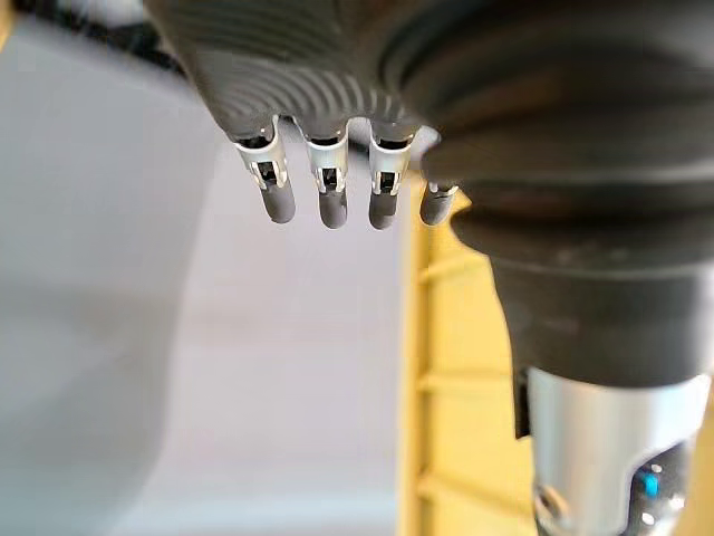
Which is farther from the spot the photo was taken from, the spot at pixel (300, 309) or the spot at pixel (252, 42)?
the spot at pixel (300, 309)

Tell me if the spot at pixel (278, 307) is farther away than the spot at pixel (270, 54).
yep

Estimate the real-world distance between the spot at pixel (278, 307) and the spot at pixel (300, 309). (in inches)
1.9 inches

I want to know how far the spot at pixel (486, 34) is from the camera. (in inches)
1.8 inches

